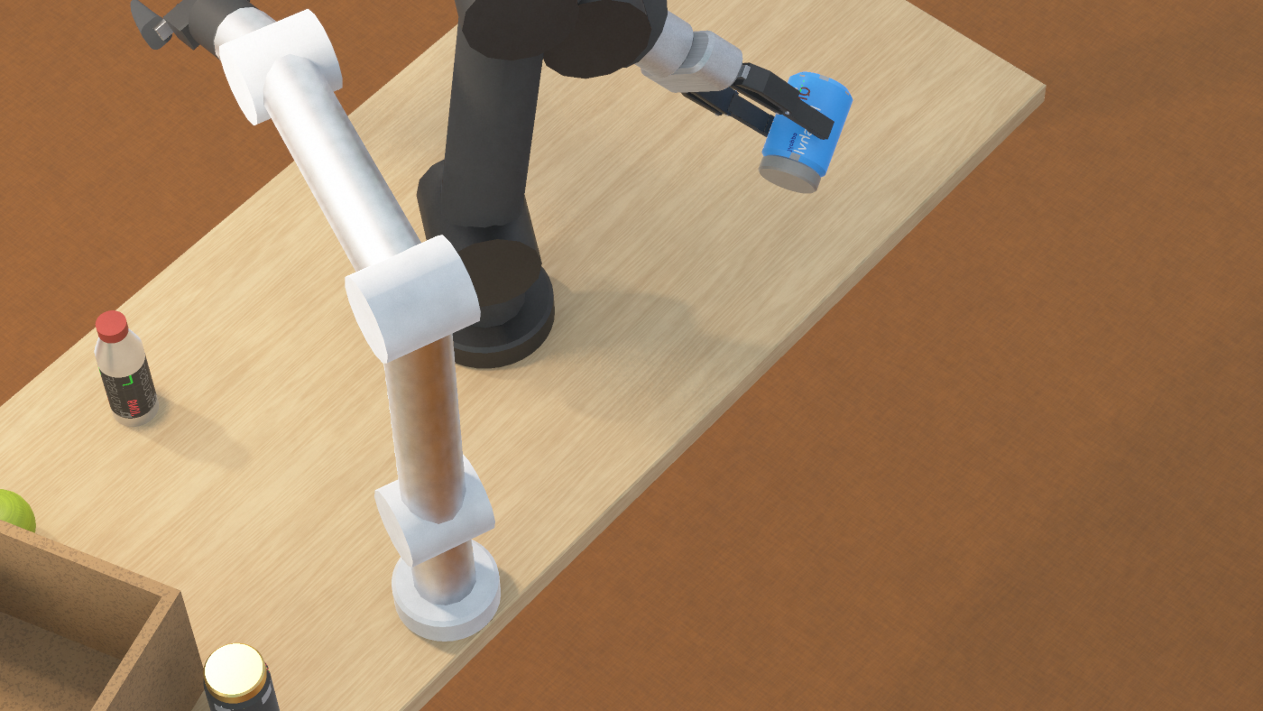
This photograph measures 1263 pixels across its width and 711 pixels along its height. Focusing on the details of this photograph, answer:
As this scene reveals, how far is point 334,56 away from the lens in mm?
2565

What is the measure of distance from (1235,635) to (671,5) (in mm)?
1197

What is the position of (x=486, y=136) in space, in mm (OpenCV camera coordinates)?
(-134, -202, 2680)

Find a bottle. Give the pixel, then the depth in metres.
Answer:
(124,371), 2.820 metres

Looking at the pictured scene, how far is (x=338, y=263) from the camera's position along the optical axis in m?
3.009

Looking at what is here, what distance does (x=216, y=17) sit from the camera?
2622 mm

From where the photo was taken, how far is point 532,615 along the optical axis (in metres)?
3.814

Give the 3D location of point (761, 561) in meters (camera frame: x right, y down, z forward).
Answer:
(0.173, 0.274, 3.854)

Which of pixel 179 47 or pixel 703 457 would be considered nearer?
pixel 703 457

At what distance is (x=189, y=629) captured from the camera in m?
2.637

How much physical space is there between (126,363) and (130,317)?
17.0cm

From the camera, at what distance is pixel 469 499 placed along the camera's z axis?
8.579 feet

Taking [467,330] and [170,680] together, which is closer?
[170,680]

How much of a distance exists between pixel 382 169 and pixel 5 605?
2.090 feet

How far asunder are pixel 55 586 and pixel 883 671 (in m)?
1.396

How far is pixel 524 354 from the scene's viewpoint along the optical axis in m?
2.923

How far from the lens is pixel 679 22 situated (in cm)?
271.4

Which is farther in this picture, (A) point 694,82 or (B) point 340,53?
(B) point 340,53
